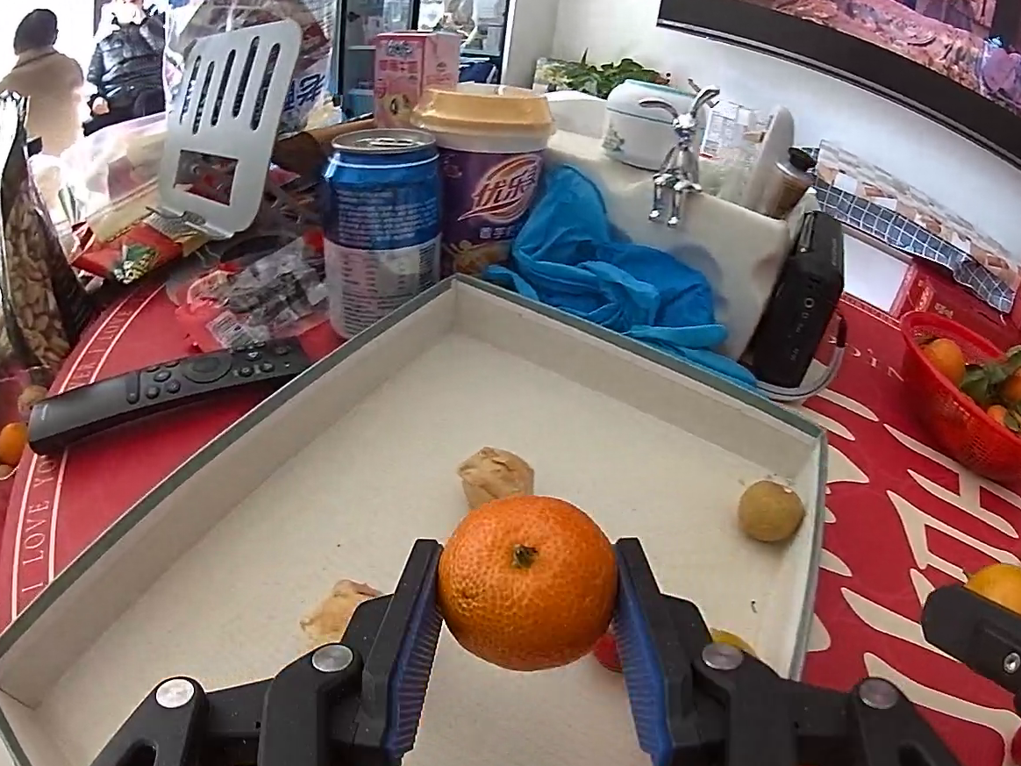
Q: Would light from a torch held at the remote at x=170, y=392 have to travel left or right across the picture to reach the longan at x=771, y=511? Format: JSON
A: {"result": "right"}
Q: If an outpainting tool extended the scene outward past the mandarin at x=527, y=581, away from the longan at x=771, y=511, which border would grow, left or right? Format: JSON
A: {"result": "left"}
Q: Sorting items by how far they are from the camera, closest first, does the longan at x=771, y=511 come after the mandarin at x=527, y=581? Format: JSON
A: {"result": "yes"}
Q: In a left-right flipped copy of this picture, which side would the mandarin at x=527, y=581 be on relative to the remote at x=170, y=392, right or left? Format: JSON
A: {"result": "left"}
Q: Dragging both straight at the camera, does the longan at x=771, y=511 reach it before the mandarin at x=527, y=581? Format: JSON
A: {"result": "no"}
